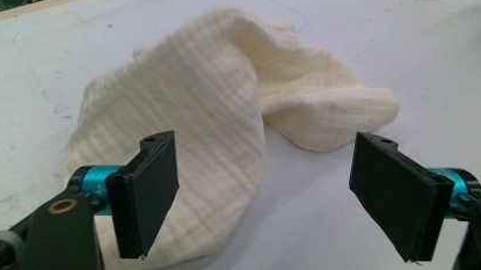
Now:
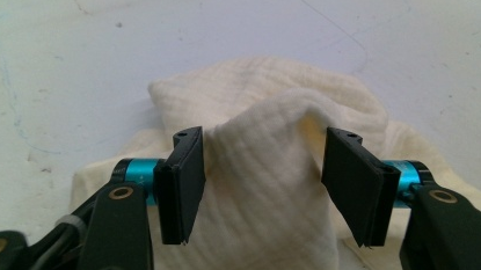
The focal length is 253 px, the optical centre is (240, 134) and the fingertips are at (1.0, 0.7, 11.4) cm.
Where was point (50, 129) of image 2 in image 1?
[67, 94]
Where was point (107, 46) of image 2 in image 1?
[102, 41]
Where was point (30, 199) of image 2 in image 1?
[60, 134]
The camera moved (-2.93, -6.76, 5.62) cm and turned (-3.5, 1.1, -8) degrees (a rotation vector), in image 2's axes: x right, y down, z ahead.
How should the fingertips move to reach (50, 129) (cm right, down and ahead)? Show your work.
In image 1: (67, 94)
Lens distortion: small
With the camera's turn undone = (67, 94) rotated by (3.5, -1.1, 8) degrees = (66, 53)
Disparity in y = 53 - 129 = -76 px
Pixels from centre = 53 - 134 = -81 px
Depth = (focal length · move down - pixels from centre · move ahead) / disparity = (253 · (-6.76) - (-81) · 5.62) / (-76) = (-1710.28 - (-455.22)) / (-76) = -1255.06 / (-76) = 16.5 cm
Right of the camera ≈ -12.5 cm
Down from the camera ≈ -0.4 cm
Offset = (right, down, depth) - fingertips = (-12.5, -0.4, 16.5) - (1.0, 0.7, 11.4) = (-13.5, -1.1, 5.1) cm
Between the fingers? no
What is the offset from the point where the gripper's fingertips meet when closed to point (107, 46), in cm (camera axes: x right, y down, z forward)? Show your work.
In image 1: (102, 41)
Lens distortion: small
With the camera's turn undone = (102, 41) rotated by (3.5, -1.1, 8) degrees = (108, 2)
Disparity in y = 2 - 46 = -44 px
Pixels from centre = 2 - 134 = -132 px
Depth = (focal length · move down - pixels from centre · move ahead) / disparity = (253 · (-6.76) - (-132) · 5.62) / (-44) = (-1710.28 - (-741.84)) / (-44) = -968.44 / (-44) = 22.0 cm
Right of the camera = (x - centre x) · depth / focal length = (107 - 240) · 22.0 / 253 = -11.6 cm
Down from the camera = (y - centre y) · depth / focal length = (46 - 134) · 22.0 / 253 = -7.7 cm
Offset = (right, down, depth) - fingertips = (-11.6, -7.7, 22.0) - (1.0, 0.7, 11.4) = (-12.6, -8.4, 10.6) cm
Between the fingers? no
